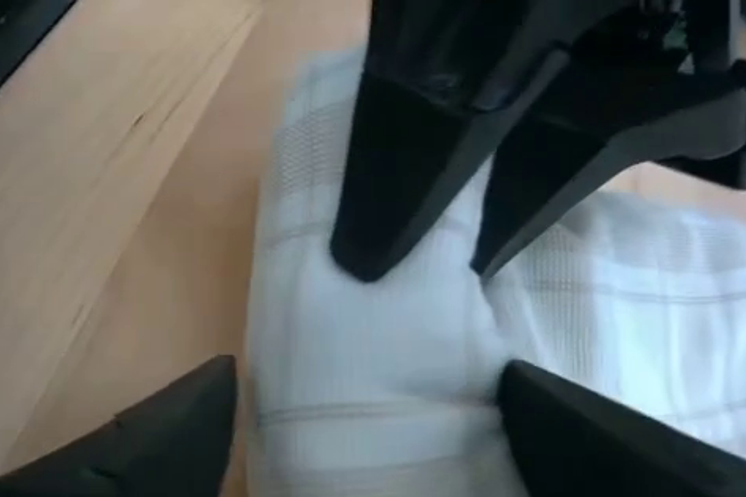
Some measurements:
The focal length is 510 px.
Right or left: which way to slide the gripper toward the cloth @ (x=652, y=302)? Right
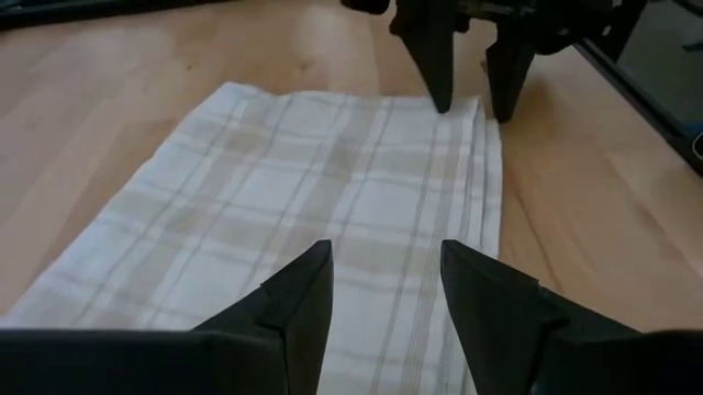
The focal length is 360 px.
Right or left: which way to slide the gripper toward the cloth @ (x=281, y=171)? Left
